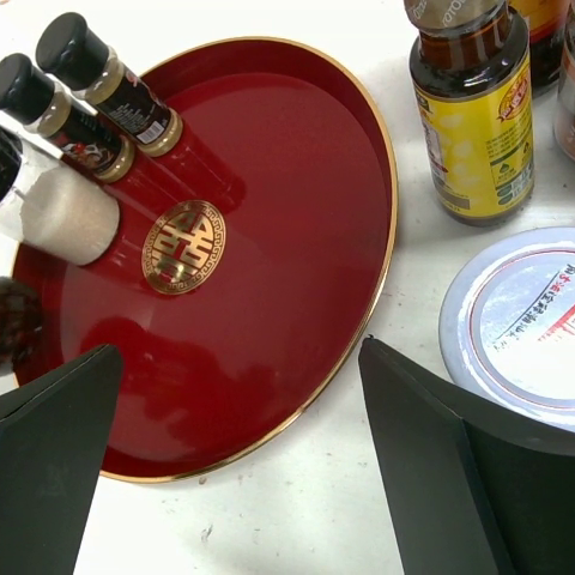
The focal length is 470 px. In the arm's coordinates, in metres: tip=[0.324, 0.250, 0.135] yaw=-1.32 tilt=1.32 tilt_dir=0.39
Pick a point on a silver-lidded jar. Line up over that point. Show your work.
Silver-lidded jar: at (546, 330)
Going straight down, the gripper lands at: (353, 406)
Offset right in the picture ~ 0.085 m
Offset up in the picture ~ -0.001 m
Picture right, in the arm's axes = (cos(yaw), sin(yaw)) = (cos(-1.32), sin(-1.32)) = (0.248, -0.969)
Picture up, in the arm's axes = (-sin(yaw), cos(yaw)) = (0.969, 0.248)
Move = offset right * picture right + offset up * picture up = 0.085 * (0.248, -0.969) + (-0.001) * (0.969, 0.248) = (0.020, -0.083) m
Target = tip + move = (0.324, 0.250) + (0.020, -0.083) = (0.344, 0.167) m
Distance to move = sqrt(0.020**2 + (-0.083)**2) = 0.085 m
Lined up before the move (within 0.02 m)? 0.085 >= 0.02, so no
